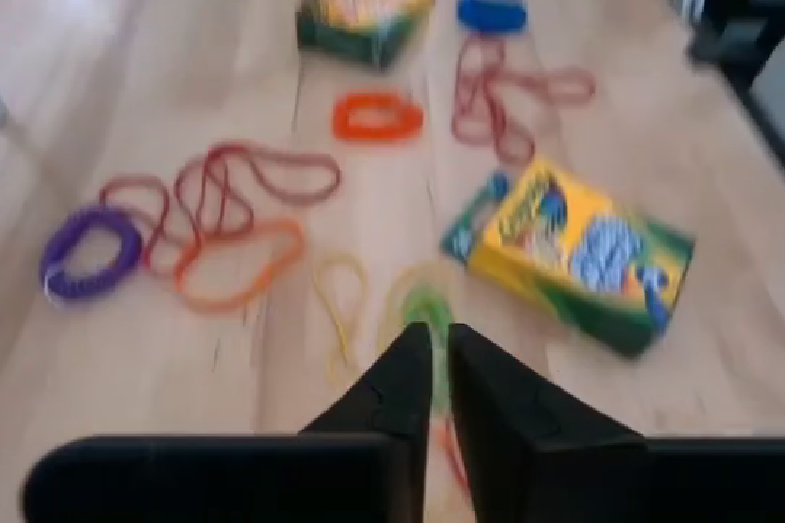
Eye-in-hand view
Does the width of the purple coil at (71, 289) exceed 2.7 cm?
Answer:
yes
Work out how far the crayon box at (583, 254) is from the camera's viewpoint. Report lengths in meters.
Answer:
0.239
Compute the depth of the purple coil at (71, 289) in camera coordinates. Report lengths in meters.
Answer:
0.229
